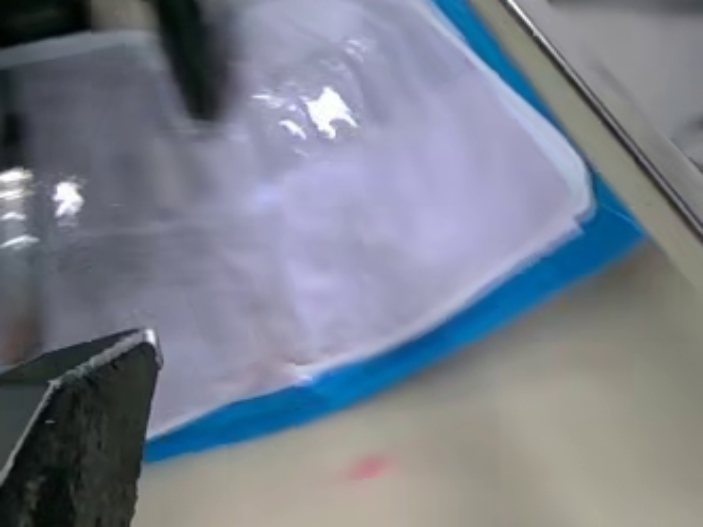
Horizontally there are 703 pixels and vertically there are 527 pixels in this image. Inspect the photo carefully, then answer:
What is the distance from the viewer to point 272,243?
22.5 centimetres

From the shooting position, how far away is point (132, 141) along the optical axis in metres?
0.257

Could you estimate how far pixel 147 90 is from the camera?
0.888 ft

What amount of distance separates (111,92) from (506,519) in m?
0.182

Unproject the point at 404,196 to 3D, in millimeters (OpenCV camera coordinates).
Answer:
(14, -18, 224)

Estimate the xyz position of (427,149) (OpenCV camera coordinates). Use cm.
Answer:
(2.1, -3.1, 23.1)

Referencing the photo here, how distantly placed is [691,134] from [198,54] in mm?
154

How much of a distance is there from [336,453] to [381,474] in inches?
0.45

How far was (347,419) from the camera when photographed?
19.7cm

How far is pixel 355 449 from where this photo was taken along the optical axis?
19.3 centimetres

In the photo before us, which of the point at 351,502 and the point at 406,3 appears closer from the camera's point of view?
the point at 351,502

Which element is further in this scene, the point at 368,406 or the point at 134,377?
the point at 368,406

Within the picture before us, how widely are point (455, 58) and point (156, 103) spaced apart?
0.094 metres

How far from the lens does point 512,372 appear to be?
8.05 inches

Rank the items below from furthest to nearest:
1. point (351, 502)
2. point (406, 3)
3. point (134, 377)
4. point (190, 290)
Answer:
1. point (406, 3)
2. point (190, 290)
3. point (351, 502)
4. point (134, 377)

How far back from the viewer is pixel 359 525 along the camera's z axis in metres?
0.182

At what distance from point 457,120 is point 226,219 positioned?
7.0 cm

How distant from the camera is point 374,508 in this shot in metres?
0.185

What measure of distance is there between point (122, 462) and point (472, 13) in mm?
213

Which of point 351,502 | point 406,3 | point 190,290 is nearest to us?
point 351,502

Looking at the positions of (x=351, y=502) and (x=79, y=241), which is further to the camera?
(x=79, y=241)

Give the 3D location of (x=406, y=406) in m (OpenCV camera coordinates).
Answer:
(0.013, 0.034, 0.200)

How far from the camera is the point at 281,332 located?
0.206 meters
